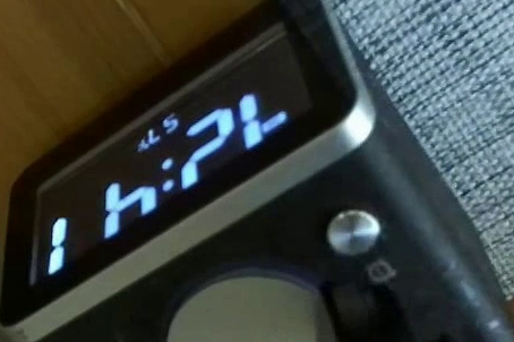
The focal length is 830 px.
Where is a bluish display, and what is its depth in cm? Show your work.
Pixel: (217, 120)
Edge pixels: (36, 246), (297, 67)
Apparent size = √((297 − 36)² + (246 − 67)²) = 316 px
Actual size ≈ 7.8 cm
Depth = focal length × actual size / apparent size = 830 × 7.8 / 316 = 20.5 cm
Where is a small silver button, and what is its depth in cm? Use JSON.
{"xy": [353, 230], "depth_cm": 17.3}
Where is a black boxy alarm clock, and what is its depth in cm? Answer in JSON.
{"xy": [253, 171], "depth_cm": 17.4}
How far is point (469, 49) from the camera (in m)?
0.216
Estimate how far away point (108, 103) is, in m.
0.230
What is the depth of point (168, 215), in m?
0.183
